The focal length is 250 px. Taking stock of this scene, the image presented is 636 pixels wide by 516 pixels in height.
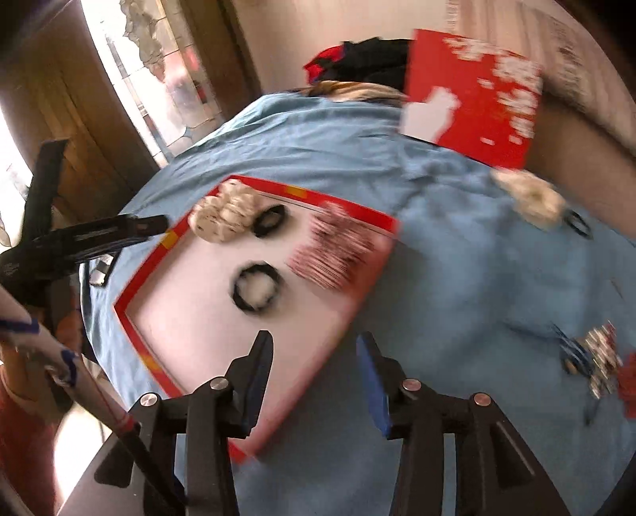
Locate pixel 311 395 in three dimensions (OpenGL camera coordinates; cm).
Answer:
(-0.2, -9.9, -18.0)

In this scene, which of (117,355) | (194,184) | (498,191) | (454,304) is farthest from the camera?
(194,184)

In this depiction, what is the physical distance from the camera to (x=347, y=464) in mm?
142

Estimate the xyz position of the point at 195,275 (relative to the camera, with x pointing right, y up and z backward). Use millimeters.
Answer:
(-141, -3, -266)

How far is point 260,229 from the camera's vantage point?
279mm

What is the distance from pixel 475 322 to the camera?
0.185 m

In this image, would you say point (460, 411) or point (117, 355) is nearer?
point (460, 411)

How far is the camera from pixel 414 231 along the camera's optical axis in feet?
0.844

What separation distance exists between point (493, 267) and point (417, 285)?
0.090 m

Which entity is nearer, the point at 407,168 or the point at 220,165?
the point at 407,168

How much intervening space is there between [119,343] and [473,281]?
429 mm

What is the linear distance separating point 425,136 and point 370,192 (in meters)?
0.197

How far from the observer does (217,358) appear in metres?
0.207

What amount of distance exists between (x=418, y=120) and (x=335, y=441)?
480 mm

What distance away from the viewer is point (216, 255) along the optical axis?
10.93 inches

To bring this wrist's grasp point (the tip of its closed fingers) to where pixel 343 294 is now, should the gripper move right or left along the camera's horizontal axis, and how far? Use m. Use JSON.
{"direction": "right", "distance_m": 0.026}

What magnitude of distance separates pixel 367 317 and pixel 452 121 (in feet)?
1.205

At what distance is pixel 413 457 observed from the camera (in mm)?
45

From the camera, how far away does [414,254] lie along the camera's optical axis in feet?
0.788

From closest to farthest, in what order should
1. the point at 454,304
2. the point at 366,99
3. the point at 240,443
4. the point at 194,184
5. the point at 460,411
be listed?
the point at 460,411 < the point at 240,443 < the point at 454,304 < the point at 194,184 < the point at 366,99

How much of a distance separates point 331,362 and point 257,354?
113mm

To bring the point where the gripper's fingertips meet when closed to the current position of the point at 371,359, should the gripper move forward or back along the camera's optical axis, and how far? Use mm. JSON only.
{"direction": "back", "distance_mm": 37}

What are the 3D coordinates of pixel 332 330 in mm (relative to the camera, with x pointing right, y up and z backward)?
(15, -49, -206)

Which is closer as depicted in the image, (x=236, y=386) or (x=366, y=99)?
(x=236, y=386)

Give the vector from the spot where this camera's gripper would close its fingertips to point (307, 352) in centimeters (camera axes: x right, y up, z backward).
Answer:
(-0.7, -3.0, -6.8)

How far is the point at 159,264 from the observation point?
291 mm

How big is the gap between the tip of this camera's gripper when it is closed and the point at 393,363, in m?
0.051
